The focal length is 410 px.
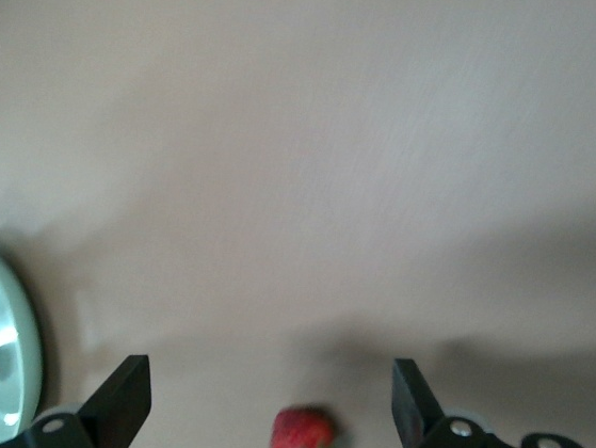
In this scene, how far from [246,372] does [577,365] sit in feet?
0.550

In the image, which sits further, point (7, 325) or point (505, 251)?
point (7, 325)

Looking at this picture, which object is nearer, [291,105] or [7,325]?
[291,105]

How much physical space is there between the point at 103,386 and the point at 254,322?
0.389 feet

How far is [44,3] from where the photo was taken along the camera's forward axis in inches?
12.58

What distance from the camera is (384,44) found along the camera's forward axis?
0.187m

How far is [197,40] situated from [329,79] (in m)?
0.094

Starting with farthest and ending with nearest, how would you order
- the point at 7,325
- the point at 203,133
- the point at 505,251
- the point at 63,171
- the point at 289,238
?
1. the point at 7,325
2. the point at 63,171
3. the point at 203,133
4. the point at 289,238
5. the point at 505,251

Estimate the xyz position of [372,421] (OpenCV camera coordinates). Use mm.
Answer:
(37, 99, 207)

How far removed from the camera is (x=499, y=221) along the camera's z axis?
170 mm

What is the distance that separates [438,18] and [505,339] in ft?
0.459

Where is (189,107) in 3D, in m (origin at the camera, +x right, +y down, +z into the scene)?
(-0.067, -0.072, 0.251)

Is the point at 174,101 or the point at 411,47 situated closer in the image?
the point at 411,47

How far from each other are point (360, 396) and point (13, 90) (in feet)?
1.221

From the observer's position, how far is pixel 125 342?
303 mm

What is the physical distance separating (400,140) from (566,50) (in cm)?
7.1

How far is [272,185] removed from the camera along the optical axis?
226mm

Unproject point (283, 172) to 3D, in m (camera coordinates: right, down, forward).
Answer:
(-0.008, -0.028, 0.221)

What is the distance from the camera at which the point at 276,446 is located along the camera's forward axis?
21.6cm

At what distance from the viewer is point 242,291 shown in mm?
243

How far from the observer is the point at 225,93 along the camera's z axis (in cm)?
23.6

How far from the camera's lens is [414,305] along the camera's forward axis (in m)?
0.191

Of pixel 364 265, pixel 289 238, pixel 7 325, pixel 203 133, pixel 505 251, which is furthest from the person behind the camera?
pixel 7 325
